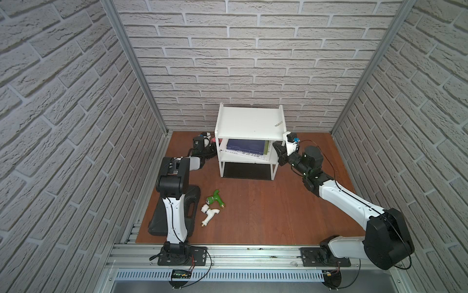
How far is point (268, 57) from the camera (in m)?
0.884
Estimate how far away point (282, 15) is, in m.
0.747
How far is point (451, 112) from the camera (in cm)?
55.9
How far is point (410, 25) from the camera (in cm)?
70.4
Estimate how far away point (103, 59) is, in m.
0.695
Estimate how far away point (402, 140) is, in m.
0.729
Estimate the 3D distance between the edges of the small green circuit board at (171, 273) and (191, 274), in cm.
8.4
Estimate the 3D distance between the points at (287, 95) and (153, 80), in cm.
76.4
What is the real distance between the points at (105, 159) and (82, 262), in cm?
37.0
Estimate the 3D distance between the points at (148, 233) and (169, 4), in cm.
96.3
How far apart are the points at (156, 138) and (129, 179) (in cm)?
36.2
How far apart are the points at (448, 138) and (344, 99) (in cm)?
56.4
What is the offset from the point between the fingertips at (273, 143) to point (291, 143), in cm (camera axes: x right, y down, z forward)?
4.3, 0.4, -12.7
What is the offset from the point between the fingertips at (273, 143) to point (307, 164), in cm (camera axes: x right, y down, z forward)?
9.3, 7.9, -16.0
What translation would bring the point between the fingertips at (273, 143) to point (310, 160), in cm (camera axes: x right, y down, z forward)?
9.6, 6.2, -17.9
